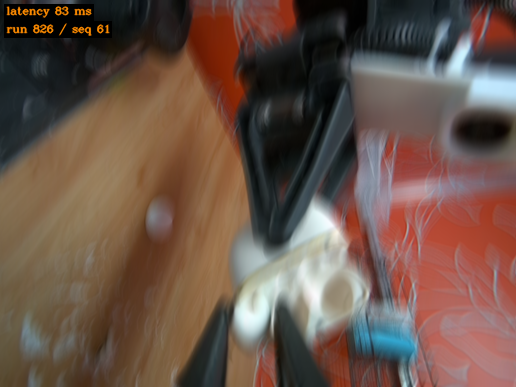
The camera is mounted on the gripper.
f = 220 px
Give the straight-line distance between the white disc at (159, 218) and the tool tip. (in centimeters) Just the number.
30.2
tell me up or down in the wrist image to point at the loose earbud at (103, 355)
down
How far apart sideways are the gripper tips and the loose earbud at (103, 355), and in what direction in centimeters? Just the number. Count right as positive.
-18.0
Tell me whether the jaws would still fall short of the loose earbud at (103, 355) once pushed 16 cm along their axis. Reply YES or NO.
NO.
